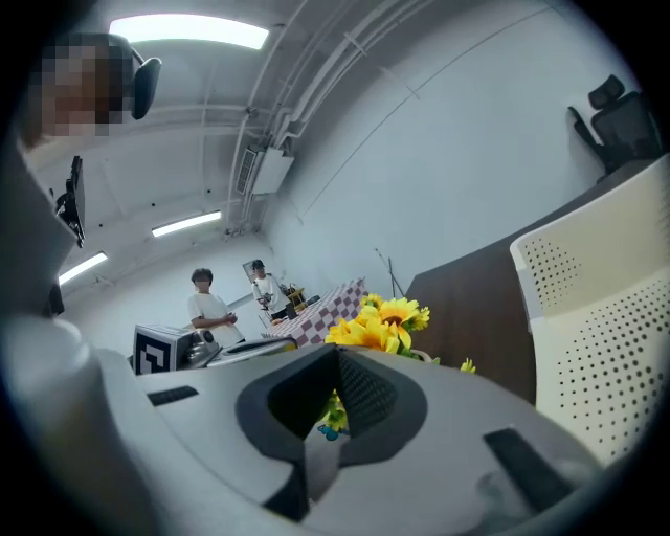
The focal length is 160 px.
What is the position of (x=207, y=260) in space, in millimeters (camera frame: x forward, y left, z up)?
(3036, 2952, 133)

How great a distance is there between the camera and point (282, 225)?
3.25 metres

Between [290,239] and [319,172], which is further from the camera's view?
[290,239]

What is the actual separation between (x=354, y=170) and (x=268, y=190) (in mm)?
1574

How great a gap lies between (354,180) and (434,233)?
114.4 cm

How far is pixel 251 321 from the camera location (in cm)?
322.1

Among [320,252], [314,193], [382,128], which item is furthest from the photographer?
[320,252]

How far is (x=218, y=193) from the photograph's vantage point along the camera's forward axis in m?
2.40

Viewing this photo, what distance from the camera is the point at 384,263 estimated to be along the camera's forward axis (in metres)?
2.00

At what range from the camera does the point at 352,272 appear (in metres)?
2.48

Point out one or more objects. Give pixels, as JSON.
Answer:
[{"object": "basket", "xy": [602, 313]}, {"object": "flowers", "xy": [379, 317]}]

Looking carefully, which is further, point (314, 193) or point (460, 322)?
point (314, 193)

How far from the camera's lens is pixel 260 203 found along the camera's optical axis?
3.22m

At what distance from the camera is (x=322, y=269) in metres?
2.92

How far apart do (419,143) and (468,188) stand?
0.63 meters

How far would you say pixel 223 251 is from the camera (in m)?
3.31

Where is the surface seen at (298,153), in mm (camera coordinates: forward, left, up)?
(2192, 607, 1813)

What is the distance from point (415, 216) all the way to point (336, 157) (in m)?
1.26
